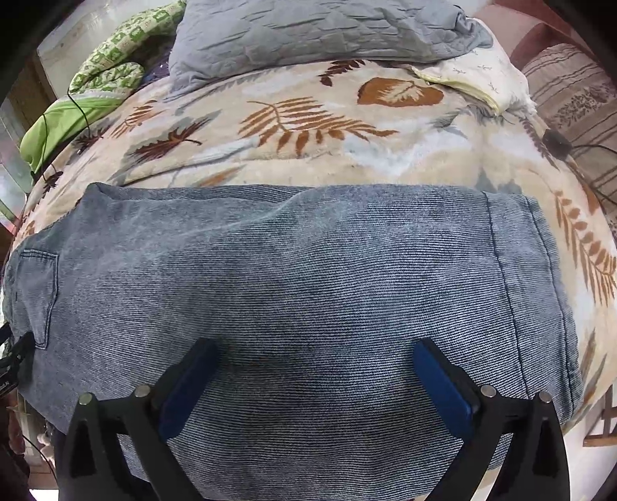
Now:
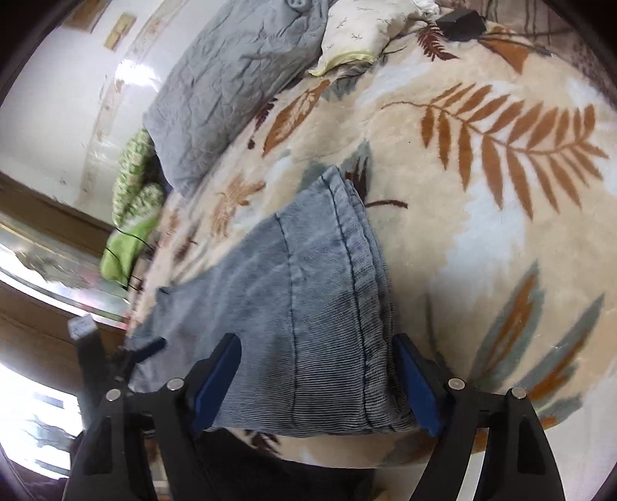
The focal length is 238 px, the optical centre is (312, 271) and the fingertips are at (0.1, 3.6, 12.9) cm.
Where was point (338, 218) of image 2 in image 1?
[546, 248]
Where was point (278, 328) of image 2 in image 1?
[497, 340]
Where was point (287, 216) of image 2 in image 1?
[498, 208]
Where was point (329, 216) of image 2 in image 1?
[532, 238]
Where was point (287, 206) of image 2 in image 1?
[497, 197]
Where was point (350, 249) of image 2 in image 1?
[555, 280]
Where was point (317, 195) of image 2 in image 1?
[519, 210]
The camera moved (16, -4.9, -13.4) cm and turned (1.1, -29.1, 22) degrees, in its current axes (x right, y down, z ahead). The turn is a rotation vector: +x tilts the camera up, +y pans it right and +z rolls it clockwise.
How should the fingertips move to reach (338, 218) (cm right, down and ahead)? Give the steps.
Same point in image 1: (546, 248)
Lens distortion: too large to triangulate
Estimated depth ≈ 15.1 cm
Right of the camera = (x − centre x) × depth / focal length = (338 − 312) × 15.1 / 238 = 1.6 cm
Down from the camera = (y − centre y) × depth / focal length = (218 − 271) × 15.1 / 238 = -3.4 cm
Offset = (right, down, depth) − fingertips = (1.6, -3.4, 15.1) − (0.1, 3.6, 12.9) = (1.5, -7.0, 2.2) cm
Between the fingers? no
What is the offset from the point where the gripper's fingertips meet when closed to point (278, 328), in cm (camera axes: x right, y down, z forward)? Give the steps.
Same point in image 1: (497, 340)
Lens distortion: too large to triangulate
Estimated depth ≈ 16.4 cm
Right of the camera ≈ -2.5 cm
Down from the camera ≈ 4.0 cm
Offset = (right, down, depth) − fingertips = (-2.5, 4.0, 16.4) − (0.1, 3.6, 12.9) = (-2.6, 0.4, 3.5) cm
Between the fingers? no
